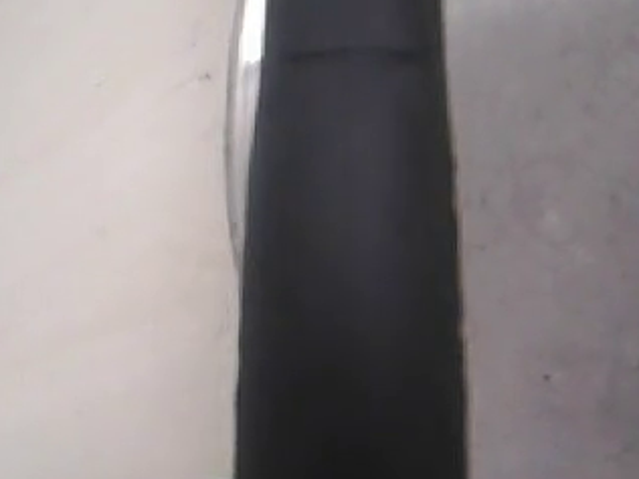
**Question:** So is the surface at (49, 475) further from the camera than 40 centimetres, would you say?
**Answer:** No

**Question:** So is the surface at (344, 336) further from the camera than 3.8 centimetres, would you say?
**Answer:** Yes

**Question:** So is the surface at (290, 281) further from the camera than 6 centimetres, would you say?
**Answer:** Yes

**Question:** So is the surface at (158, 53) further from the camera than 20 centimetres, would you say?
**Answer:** Yes

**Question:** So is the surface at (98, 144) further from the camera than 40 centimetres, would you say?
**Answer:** No

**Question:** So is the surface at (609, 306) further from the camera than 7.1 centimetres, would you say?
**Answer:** Yes

